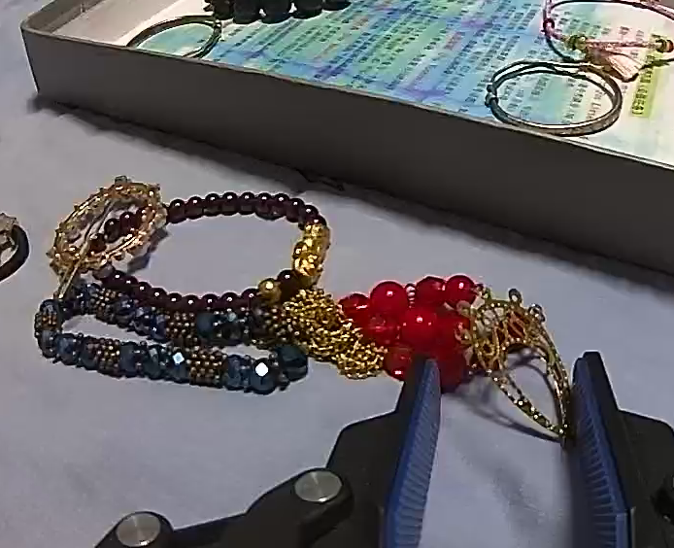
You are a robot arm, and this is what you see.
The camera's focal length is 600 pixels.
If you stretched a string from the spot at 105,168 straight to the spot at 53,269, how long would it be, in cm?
4.7cm
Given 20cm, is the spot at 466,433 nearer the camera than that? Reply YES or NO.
YES
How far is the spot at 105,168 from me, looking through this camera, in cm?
20.1cm
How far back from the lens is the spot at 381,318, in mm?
133mm
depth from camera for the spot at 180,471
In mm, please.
122mm
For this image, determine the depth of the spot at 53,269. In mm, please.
170mm
